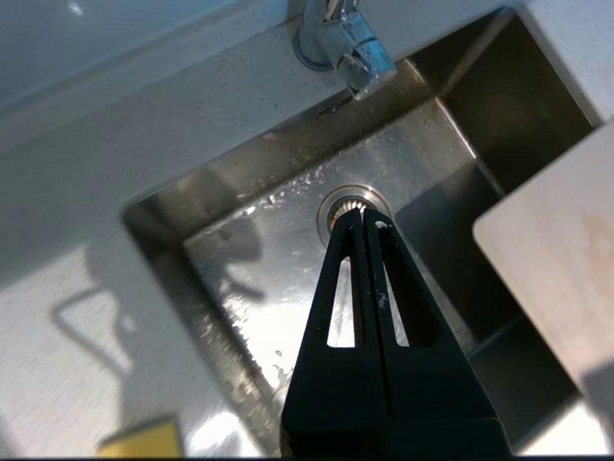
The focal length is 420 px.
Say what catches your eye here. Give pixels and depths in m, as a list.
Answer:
- yellow sponge (143, 441): 0.354 m
- beige cutting board (610, 268): 0.446 m

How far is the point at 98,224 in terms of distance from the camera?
1.316 feet

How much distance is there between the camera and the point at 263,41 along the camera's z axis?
44.9 centimetres

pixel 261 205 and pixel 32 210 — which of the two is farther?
pixel 261 205

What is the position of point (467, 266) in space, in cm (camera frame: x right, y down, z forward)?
(25.4, 5.6, 64.4)

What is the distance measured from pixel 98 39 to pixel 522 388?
1.863 ft

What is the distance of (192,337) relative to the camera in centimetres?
38.3

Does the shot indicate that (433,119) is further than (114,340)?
Yes

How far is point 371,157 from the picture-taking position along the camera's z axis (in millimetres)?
660

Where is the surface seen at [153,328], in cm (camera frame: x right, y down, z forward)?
(-13.8, 8.8, 38.4)

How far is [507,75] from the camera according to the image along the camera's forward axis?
0.541 metres

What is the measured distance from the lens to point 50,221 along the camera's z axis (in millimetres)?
400

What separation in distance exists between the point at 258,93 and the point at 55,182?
0.213 m

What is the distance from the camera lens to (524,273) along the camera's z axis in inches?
16.87

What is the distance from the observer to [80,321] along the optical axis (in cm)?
38.9

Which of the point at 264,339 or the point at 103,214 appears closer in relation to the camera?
the point at 103,214

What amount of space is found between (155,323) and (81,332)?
67 millimetres

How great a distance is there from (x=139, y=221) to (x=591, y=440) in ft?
1.705
